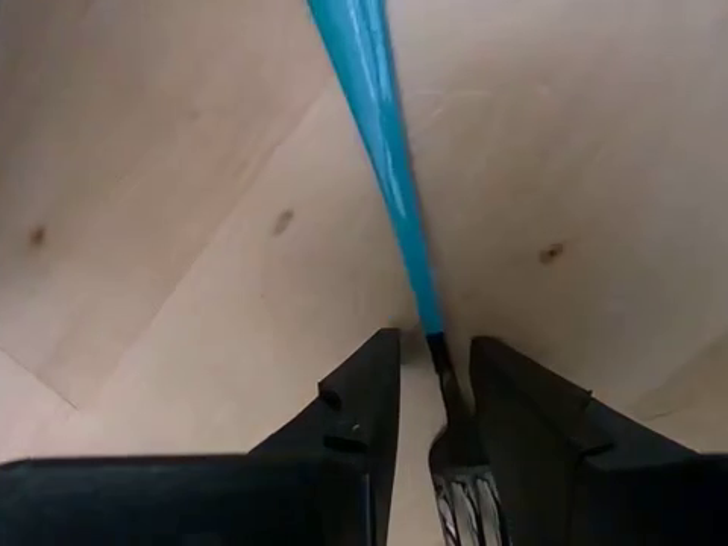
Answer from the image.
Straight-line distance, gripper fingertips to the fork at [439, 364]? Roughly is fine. approximately 8 millimeters
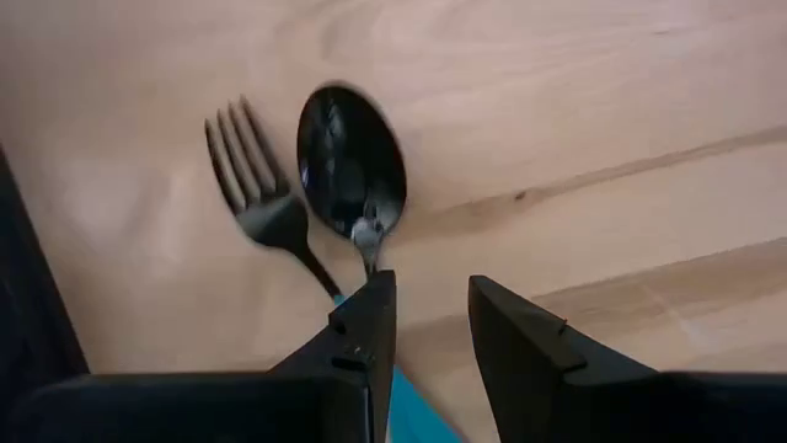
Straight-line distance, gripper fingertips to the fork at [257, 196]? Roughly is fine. approximately 77 millimeters
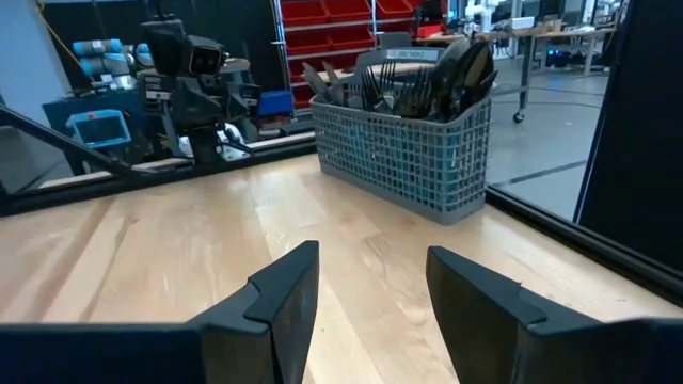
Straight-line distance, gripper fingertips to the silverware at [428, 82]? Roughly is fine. approximately 339 millimeters
